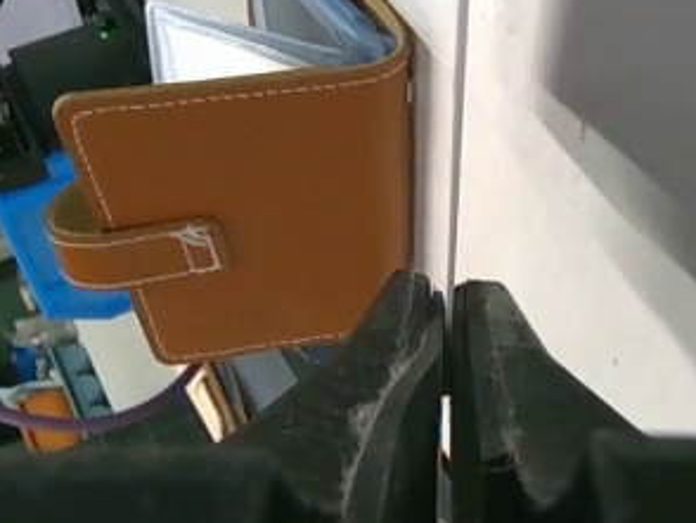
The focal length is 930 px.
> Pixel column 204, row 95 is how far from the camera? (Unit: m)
About 0.200 meters
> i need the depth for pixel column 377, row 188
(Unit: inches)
About 9.0 inches
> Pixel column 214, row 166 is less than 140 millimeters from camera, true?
No
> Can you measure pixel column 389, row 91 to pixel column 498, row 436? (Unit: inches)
About 5.4 inches
